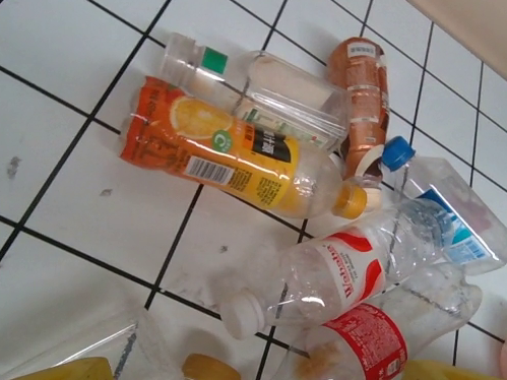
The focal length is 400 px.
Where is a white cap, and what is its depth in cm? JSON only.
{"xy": [243, 315], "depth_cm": 26.7}
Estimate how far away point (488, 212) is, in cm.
39.6
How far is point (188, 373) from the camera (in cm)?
25.3
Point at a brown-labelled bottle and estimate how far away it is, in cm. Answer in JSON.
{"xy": [364, 92], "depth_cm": 37.0}
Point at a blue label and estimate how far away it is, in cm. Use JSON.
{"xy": [446, 214], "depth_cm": 38.3}
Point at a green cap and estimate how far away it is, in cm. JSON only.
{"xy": [213, 60], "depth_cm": 31.7}
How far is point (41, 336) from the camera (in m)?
0.25
